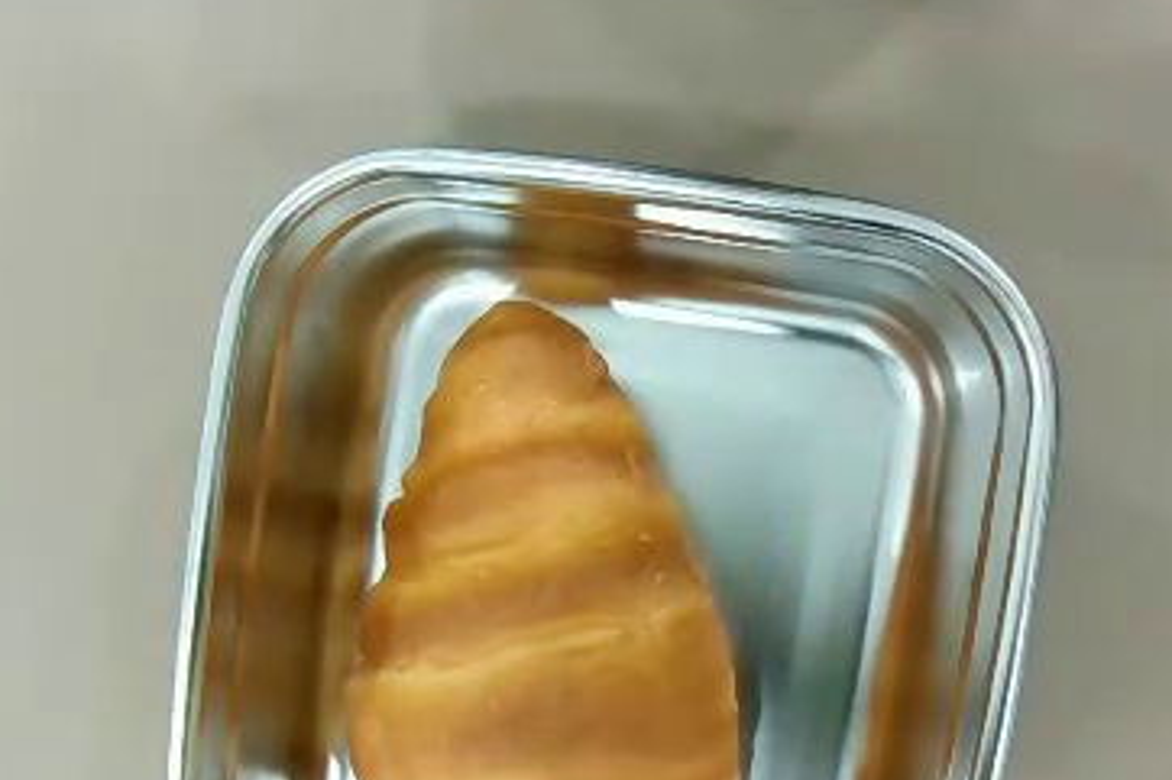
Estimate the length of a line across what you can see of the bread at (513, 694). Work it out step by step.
True size ≈ 6.2 cm
Edge pixels: (351, 694), (733, 694)
Size in pixels = 733 - 351 = 382 px
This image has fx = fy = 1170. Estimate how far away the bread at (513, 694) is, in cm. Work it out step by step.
Depth = focal length * true size / size in pixels = 1170 * 6.2 / 382 = 19.0 cm
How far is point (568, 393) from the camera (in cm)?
19.0
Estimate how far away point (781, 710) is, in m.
0.214
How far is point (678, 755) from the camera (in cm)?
17.7
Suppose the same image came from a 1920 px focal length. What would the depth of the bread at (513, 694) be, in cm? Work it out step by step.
Depth = focal length * true size / size in pixels = 1920 * 6.2 / 382 = 31.2 cm
